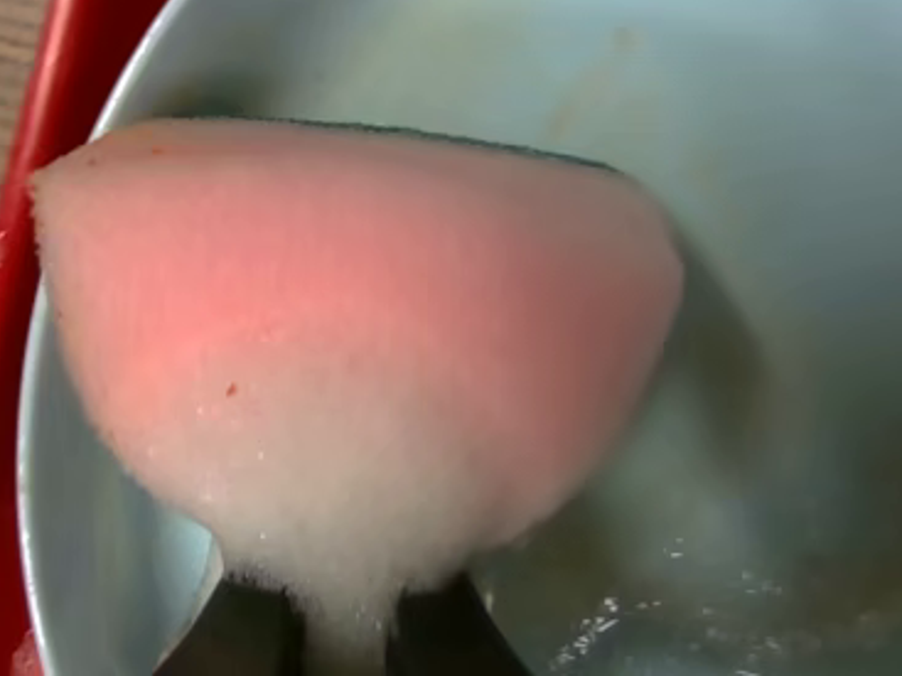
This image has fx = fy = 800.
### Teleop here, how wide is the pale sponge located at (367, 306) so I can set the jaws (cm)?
5.6

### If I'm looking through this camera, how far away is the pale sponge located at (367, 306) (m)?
0.072

